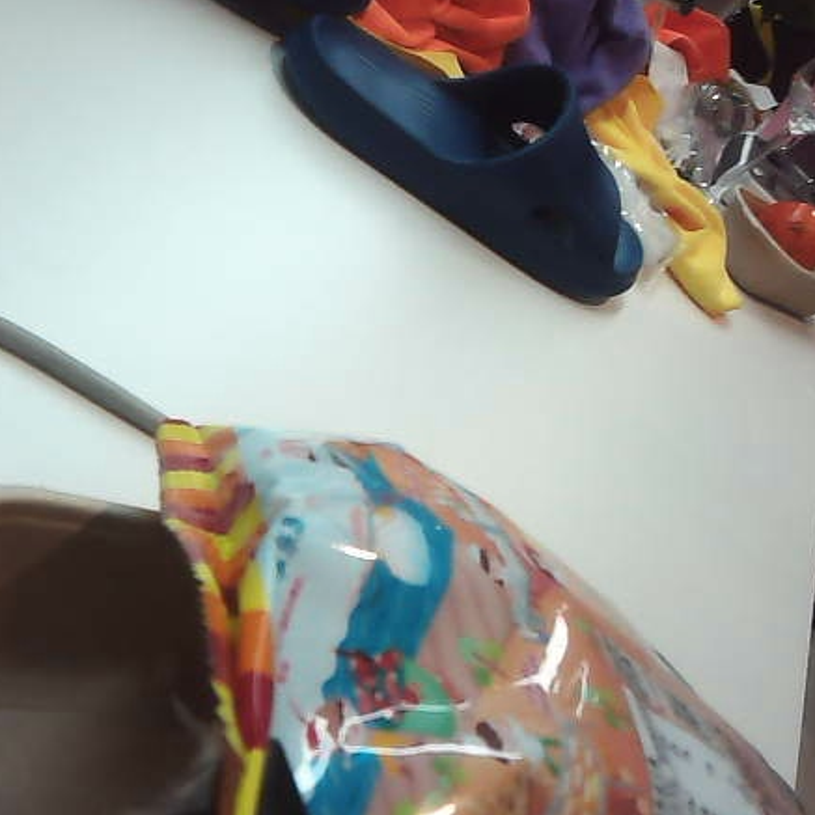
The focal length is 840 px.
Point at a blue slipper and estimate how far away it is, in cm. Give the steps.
Pixel: (491, 125)
Edges: (321, 16), (638, 239)
Size in the image = sqrt((638 - 321)^2 + (239 - 16)^2) = 388 px
True size ≈ 25.7 cm
Distance from the camera = focal length * true size / size in the image = 840 * 25.7 / 388 = 55.6 cm
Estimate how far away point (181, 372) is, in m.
0.303
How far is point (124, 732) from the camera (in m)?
0.217
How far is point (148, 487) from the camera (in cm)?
26.7
